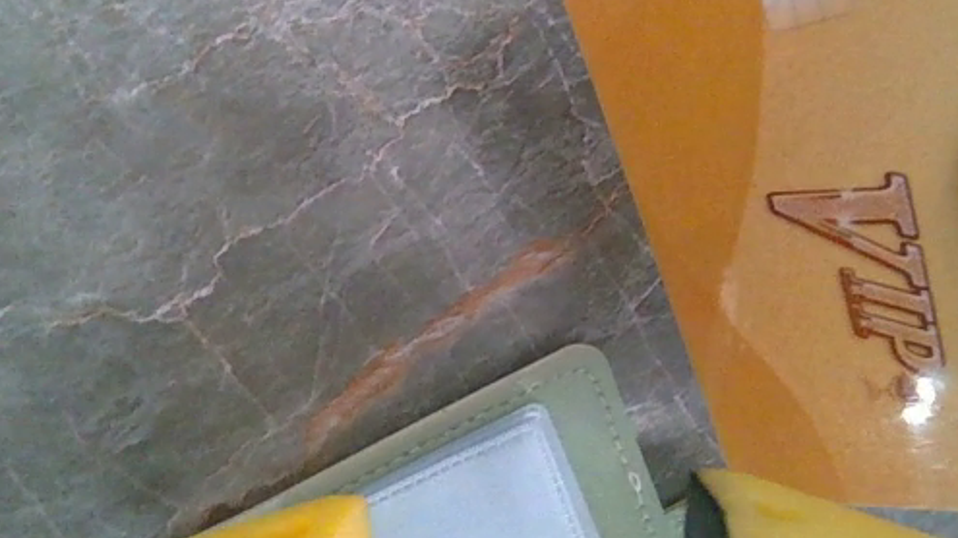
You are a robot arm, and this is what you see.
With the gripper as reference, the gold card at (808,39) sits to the right.
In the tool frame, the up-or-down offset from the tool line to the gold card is 55 mm up.
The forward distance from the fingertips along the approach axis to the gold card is 13 mm.
